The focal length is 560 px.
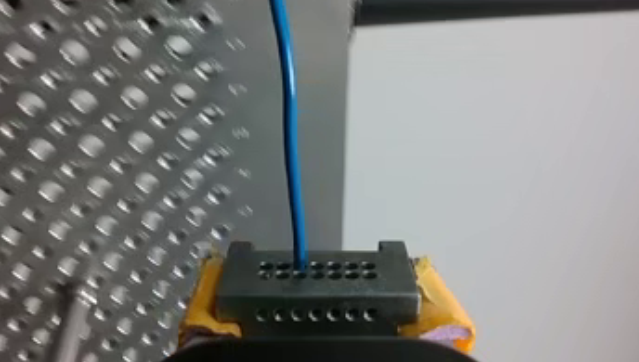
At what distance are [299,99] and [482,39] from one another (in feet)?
2.667

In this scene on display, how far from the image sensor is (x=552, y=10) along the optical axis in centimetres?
28.7

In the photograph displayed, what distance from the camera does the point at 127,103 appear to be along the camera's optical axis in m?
0.234

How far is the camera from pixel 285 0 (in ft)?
0.753

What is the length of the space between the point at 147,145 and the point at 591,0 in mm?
228

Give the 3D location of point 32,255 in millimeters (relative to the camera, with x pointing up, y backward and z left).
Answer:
(-34, -254, 132)

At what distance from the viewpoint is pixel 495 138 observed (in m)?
1.072

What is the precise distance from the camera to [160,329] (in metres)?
0.287

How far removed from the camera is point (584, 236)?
123.3cm

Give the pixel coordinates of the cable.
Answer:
(288,129)

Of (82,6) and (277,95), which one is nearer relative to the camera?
(82,6)

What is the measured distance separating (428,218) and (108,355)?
89.5 cm

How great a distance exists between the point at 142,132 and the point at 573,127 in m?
1.031

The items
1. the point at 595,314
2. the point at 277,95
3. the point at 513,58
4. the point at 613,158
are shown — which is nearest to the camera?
the point at 277,95

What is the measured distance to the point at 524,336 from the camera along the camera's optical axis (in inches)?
52.45

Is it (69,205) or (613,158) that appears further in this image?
(613,158)

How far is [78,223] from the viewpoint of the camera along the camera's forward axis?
252 millimetres

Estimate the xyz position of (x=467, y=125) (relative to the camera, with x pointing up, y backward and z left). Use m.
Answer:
(0.103, -1.047, -0.273)
